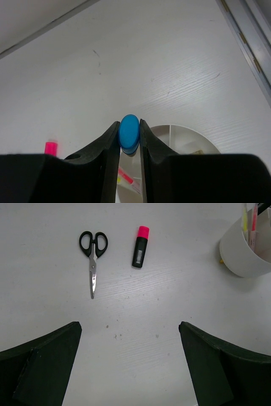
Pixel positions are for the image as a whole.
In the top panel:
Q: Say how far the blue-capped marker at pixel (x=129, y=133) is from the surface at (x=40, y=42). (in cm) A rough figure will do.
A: roughly 43 centimetres
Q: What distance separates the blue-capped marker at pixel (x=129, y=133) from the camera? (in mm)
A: roughly 113 millimetres
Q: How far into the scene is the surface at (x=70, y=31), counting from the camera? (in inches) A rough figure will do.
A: roughly 16 inches
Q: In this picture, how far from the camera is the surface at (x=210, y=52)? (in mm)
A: roughly 302 millimetres
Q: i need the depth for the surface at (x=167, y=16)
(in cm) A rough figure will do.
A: roughly 33 centimetres
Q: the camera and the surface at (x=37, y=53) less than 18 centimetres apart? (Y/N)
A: N
